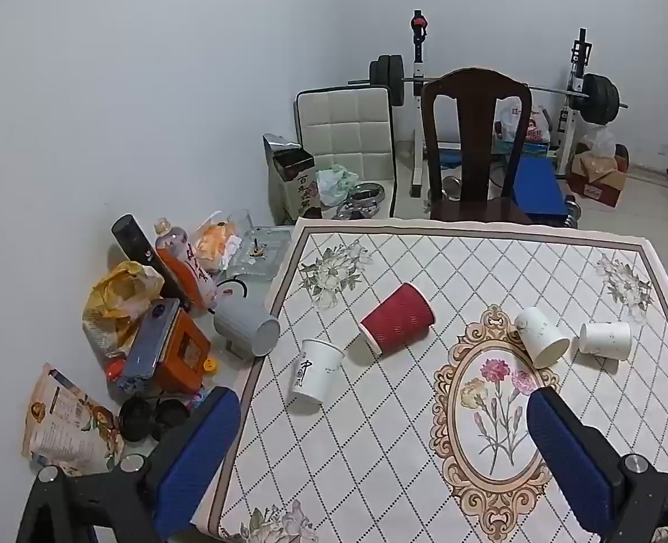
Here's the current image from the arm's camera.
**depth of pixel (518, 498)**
around 351 millimeters

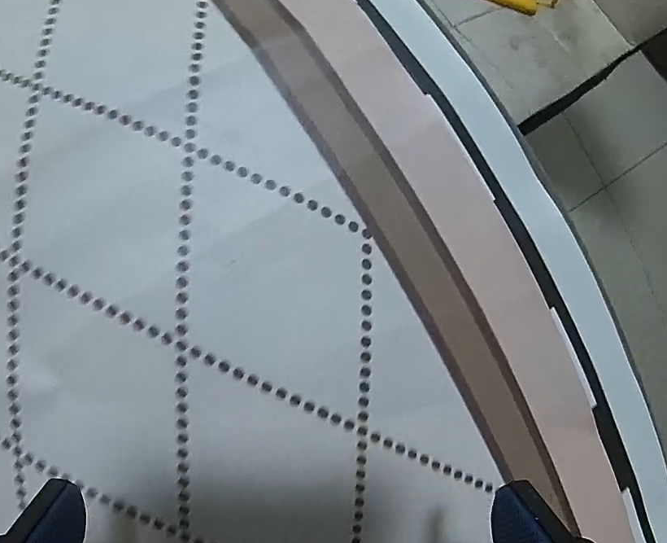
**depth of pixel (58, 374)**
around 141 millimeters

